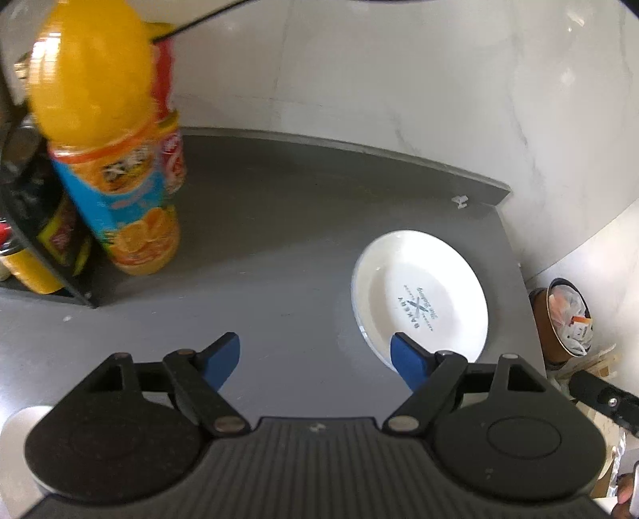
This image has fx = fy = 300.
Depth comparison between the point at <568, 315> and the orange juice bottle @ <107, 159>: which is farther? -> In this photo, of the point at <568, 315> and the orange juice bottle @ <107, 159>, the more distant one is the point at <568, 315>.
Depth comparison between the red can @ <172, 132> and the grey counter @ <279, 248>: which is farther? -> In this photo, of the red can @ <172, 132> and the grey counter @ <279, 248>, the more distant one is the grey counter.
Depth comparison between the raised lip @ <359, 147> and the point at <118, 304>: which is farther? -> In this photo, of the raised lip @ <359, 147> and the point at <118, 304>, the more distant one is the raised lip @ <359, 147>.
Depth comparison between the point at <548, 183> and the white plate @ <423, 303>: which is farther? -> In this photo, of the point at <548, 183> and the white plate @ <423, 303>, the more distant one is the point at <548, 183>.
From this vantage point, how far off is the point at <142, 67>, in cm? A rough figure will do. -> Relative to the camera, the point at <142, 67> sits at a depth of 12 centimeters.
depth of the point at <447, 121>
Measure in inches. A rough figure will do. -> Along the camera's viewing axis, the point at <447, 121> is 13 inches out.
